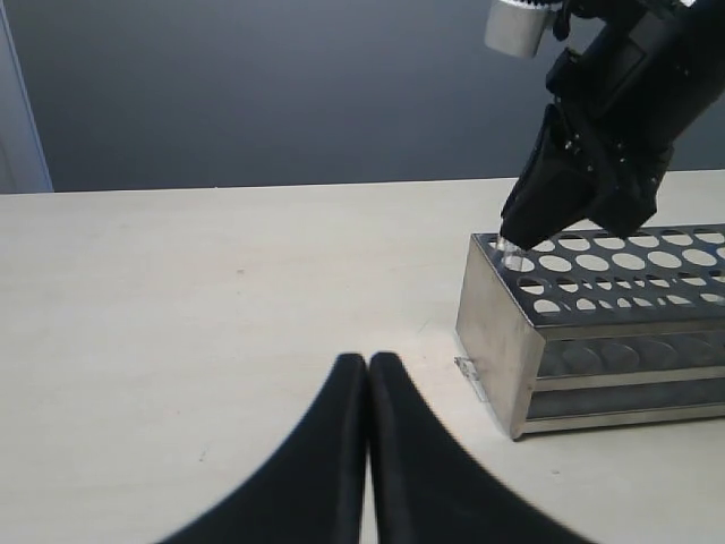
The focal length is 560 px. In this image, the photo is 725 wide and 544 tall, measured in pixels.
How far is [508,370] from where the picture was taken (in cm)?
35.3

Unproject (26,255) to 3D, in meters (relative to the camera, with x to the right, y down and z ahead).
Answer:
(-0.319, 0.008, 0.539)

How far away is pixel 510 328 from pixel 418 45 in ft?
2.196

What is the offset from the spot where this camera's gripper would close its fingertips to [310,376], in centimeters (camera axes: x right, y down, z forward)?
(-3.7, 6.2, 28.2)

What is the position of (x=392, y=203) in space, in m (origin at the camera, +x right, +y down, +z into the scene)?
(0.038, -0.052, 0.665)

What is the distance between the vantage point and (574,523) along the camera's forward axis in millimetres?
308

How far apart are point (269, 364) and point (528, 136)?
2.535 feet

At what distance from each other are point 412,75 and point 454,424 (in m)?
0.691

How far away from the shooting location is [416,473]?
7.3 centimetres

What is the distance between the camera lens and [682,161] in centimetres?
104.6

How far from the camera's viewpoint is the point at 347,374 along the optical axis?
0.107m

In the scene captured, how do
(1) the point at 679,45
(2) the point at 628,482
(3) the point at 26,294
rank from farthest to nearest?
(3) the point at 26,294, (2) the point at 628,482, (1) the point at 679,45

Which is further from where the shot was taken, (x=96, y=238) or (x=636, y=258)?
(x=96, y=238)

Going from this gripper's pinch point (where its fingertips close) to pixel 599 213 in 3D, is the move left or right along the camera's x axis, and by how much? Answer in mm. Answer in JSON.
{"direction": "right", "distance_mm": 126}

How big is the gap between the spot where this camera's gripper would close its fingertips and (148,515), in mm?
245

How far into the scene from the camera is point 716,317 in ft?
1.130

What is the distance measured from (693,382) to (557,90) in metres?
0.209

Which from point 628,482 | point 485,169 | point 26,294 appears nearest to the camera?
point 628,482

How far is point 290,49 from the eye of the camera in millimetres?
881

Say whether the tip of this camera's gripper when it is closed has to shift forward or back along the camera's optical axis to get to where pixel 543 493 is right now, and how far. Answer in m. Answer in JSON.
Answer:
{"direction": "forward", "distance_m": 0.204}

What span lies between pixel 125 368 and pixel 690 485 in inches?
14.75

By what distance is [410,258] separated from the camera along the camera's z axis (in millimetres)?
555

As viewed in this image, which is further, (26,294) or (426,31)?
(426,31)

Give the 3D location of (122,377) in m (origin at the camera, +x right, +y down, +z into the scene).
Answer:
(-0.168, 0.093, 0.398)

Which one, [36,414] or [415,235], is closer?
[36,414]

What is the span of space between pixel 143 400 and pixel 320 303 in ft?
0.531

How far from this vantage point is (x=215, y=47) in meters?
0.869
